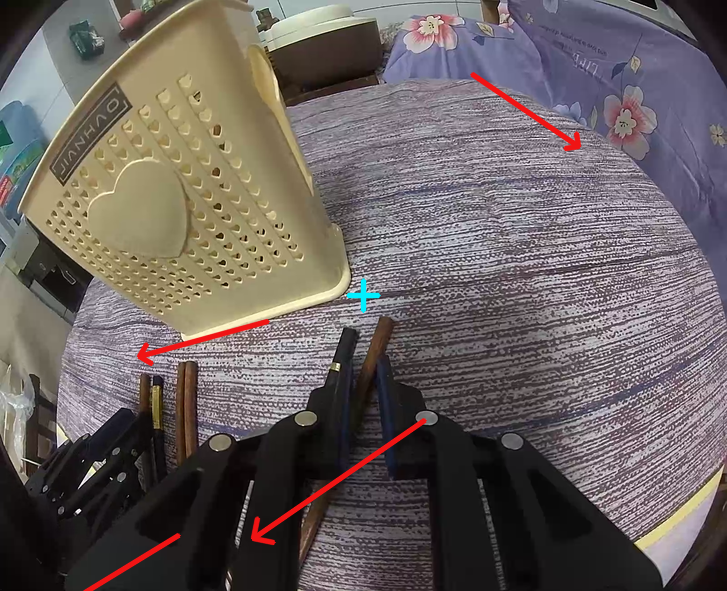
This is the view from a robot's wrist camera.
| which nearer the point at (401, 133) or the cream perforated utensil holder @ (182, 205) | the cream perforated utensil holder @ (182, 205) |
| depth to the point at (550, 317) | 11.9 cm |
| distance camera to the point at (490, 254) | 14.8 cm |
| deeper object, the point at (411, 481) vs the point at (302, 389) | the point at (302, 389) |
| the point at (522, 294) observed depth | 13.0 cm |
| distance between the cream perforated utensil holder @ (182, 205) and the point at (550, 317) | 17.5 cm |
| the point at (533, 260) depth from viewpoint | 13.7 cm |
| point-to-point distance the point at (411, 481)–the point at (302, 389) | 7.0 cm |
